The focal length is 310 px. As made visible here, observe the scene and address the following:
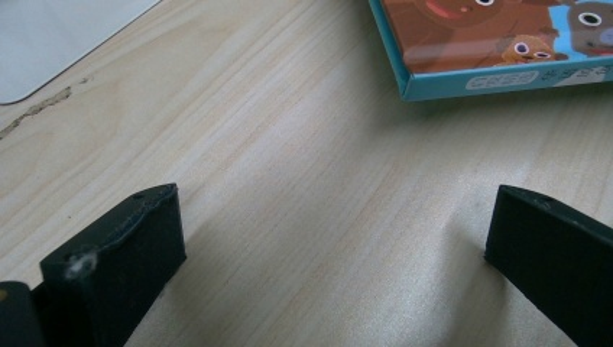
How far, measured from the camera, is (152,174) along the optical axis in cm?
10.9

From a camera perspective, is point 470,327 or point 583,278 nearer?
point 583,278

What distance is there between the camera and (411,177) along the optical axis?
10.8 centimetres

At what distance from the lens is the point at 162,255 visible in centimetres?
7.5

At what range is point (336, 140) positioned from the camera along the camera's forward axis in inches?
4.51

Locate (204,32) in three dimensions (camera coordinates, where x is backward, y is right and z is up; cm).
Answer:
(-14.1, -4.6, 6.4)

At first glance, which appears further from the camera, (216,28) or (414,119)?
(216,28)

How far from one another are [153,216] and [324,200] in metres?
0.052

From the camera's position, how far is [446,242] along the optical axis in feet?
0.321

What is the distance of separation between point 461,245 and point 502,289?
1.6 cm

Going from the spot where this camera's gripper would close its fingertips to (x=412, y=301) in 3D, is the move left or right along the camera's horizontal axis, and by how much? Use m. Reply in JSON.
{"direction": "right", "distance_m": 0.021}

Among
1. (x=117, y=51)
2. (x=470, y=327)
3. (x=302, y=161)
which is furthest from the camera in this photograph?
(x=117, y=51)

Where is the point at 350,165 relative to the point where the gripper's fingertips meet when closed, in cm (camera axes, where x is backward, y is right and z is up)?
(0.3, 0.6, 1.0)

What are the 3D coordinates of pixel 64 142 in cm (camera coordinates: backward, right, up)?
(-11.4, -8.9, 1.2)

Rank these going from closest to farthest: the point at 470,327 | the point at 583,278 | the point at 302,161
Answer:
1. the point at 583,278
2. the point at 470,327
3. the point at 302,161

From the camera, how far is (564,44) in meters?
0.086

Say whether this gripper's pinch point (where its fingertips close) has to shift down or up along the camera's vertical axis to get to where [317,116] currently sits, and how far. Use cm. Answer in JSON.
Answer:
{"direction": "up", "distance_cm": 2.9}

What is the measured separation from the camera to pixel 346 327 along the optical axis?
0.087 metres

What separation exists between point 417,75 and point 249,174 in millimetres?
61

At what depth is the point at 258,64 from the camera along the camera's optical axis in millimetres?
132

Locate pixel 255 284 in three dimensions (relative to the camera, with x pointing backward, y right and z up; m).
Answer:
(-0.092, -0.015, -0.033)

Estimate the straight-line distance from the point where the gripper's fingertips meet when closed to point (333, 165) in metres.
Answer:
0.011

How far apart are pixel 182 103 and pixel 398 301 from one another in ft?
0.341

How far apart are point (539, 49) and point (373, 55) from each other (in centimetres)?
6.2

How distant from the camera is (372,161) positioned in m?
0.111
